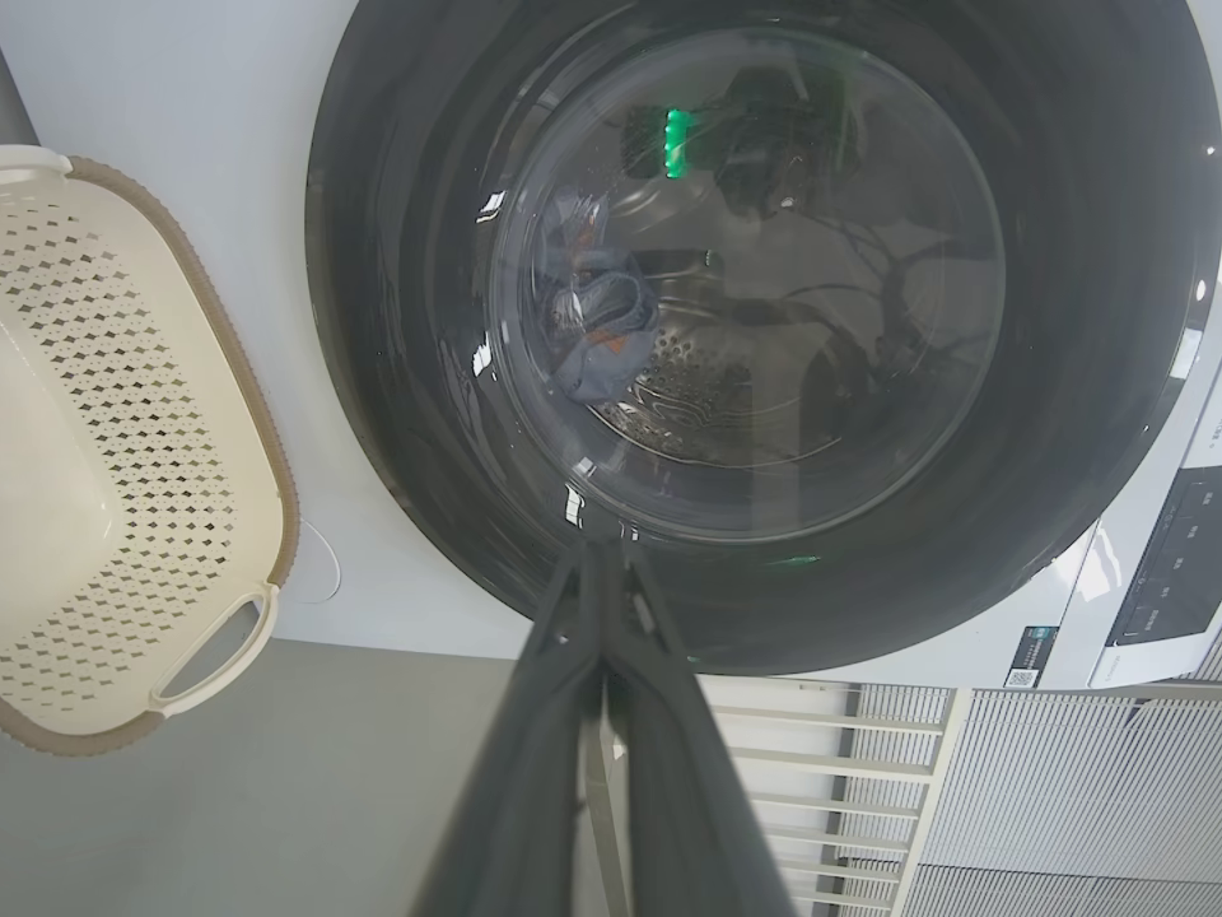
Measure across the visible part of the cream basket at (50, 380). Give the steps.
Real size ≈ 29.1 cm
Endpoints: (50, 152), (50, 750)
Size in the image = 750 - 152 = 598 px
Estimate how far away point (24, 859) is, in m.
0.370
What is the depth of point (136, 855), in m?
0.447
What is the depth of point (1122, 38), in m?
0.250
